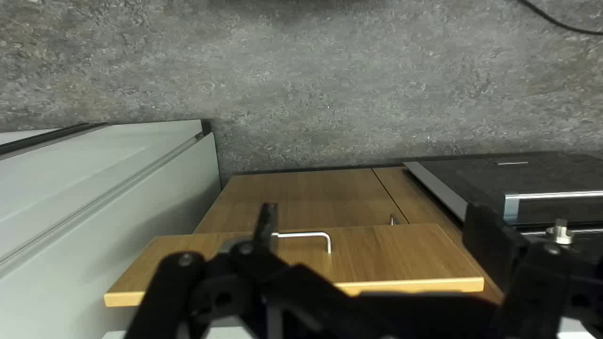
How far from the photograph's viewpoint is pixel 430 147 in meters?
1.213

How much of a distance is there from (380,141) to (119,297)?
96.9cm

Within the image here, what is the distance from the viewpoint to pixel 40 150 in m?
0.717

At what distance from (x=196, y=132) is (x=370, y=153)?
59.1cm

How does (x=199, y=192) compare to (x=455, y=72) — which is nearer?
(x=199, y=192)

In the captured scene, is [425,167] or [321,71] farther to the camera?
[321,71]

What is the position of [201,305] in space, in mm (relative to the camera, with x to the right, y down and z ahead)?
(-31, 42, 107)

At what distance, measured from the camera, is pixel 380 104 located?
117.4cm

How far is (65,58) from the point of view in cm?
113.5

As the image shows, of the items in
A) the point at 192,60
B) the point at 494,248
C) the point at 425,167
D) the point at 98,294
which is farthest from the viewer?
the point at 192,60

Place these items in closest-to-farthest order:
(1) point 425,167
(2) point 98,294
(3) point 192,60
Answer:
1. (2) point 98,294
2. (1) point 425,167
3. (3) point 192,60

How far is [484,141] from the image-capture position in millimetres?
1204

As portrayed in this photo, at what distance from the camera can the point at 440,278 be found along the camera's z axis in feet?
1.313

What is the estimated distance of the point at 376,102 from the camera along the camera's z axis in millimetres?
1172

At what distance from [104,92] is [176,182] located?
1.869 feet

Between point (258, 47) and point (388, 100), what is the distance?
0.466 meters

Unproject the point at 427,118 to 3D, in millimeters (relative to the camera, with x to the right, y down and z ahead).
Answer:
(429, -176, 1185)

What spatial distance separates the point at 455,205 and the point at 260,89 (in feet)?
2.369

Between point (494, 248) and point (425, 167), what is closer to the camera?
point (494, 248)

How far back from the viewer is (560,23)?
3.590 feet

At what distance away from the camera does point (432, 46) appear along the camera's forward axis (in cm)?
112.2

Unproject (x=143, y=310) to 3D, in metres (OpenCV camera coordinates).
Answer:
(-0.040, 0.036, 0.088)

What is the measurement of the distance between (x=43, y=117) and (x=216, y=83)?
2.032 feet
